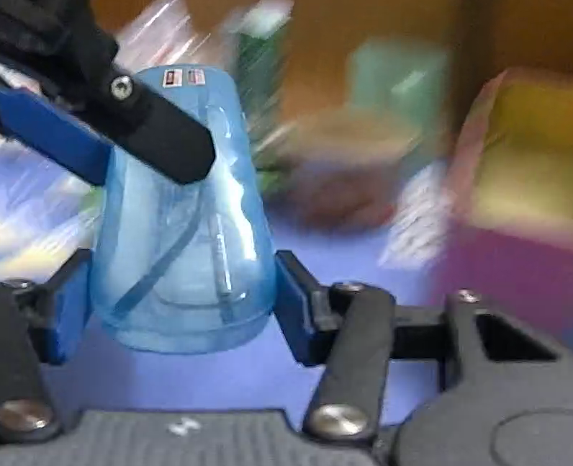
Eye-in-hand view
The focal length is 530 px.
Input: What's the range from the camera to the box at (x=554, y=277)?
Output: 195 millimetres
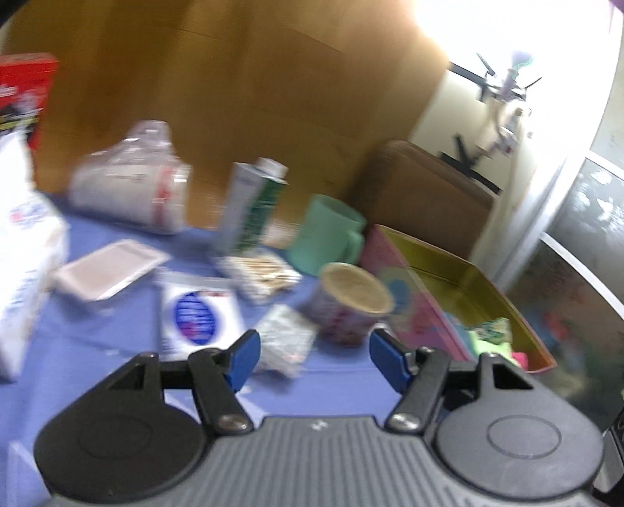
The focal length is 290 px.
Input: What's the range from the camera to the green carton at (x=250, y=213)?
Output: 313 millimetres
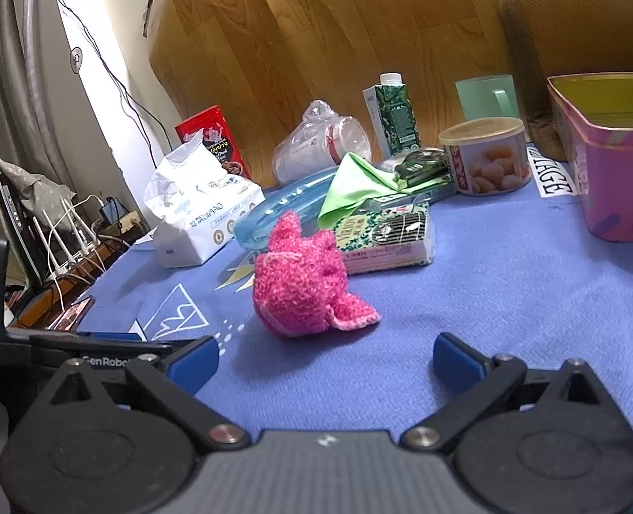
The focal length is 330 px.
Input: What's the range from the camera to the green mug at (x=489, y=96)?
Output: 326 millimetres
